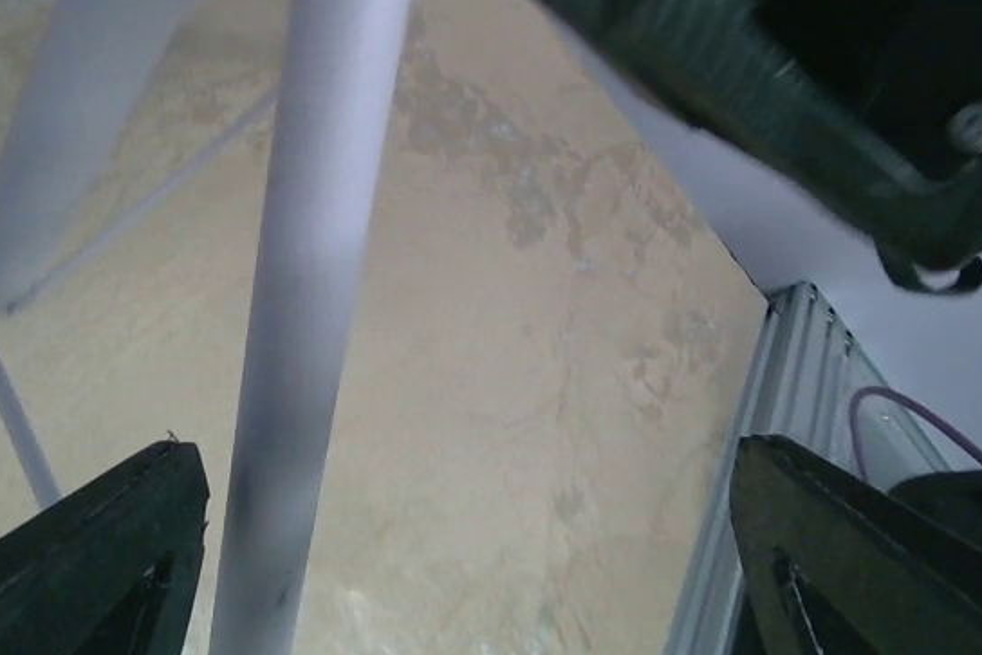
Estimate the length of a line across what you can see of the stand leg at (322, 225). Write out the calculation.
True span ~ 1.3 cm
Opposite edges: (264, 215), (367, 234)
Apparent span = sqrt((367 - 264)**2 + (234 - 215)**2) = 105 px
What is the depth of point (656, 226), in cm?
54.9
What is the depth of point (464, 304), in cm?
38.1
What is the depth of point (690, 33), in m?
0.081
